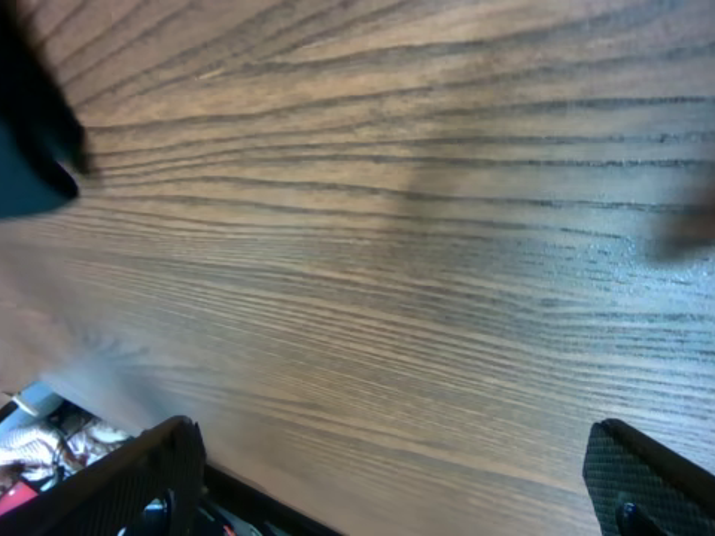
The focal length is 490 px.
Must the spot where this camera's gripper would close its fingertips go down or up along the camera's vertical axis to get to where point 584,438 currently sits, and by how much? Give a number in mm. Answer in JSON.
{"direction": "down", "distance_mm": 20}

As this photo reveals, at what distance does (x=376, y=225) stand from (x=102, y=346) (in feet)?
1.269

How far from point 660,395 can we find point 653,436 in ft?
0.062

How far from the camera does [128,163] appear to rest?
20.3 cm

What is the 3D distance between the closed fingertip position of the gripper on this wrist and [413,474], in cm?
16.4

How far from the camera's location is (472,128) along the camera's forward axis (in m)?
0.105

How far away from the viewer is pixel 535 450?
0.169 m

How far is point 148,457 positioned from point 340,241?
9.2 cm

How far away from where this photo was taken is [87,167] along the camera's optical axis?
227mm

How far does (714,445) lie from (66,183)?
277mm

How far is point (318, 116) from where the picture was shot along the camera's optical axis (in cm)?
12.9

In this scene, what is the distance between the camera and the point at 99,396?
2.111ft

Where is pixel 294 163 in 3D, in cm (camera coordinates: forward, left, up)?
(14.6, 1.9, 3.1)

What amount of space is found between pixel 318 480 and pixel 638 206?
307 mm

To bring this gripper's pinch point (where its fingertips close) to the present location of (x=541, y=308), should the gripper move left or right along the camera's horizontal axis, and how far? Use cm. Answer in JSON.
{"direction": "right", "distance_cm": 4.2}

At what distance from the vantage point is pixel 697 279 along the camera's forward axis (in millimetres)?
96

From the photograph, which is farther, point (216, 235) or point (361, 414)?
point (361, 414)

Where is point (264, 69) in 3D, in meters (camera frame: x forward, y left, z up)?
(0.129, 0.024, 0.052)

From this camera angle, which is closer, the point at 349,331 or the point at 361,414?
the point at 349,331

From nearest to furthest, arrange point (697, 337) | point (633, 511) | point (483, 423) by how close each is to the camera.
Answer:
1. point (633, 511)
2. point (697, 337)
3. point (483, 423)

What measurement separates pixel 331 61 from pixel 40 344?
25.70 inches

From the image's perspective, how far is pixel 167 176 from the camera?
7.56 inches

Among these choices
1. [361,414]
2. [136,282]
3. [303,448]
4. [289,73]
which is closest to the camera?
[289,73]

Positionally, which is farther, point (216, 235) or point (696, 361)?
point (216, 235)

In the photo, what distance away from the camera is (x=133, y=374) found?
0.449 meters

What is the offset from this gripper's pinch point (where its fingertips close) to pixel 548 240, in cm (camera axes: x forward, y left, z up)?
(1.7, -3.8, 4.1)

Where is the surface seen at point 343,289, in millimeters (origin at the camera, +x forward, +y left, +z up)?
(173, 5, -8)
